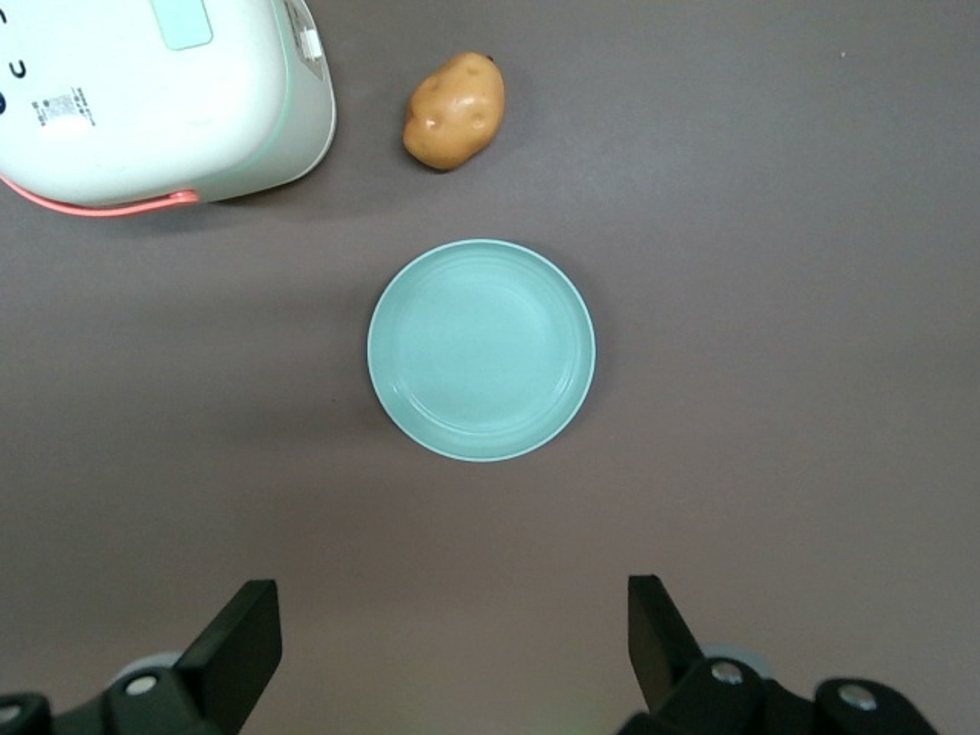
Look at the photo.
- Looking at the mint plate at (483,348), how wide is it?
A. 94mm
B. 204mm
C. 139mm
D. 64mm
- B
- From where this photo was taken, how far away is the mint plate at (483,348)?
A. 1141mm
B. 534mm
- B
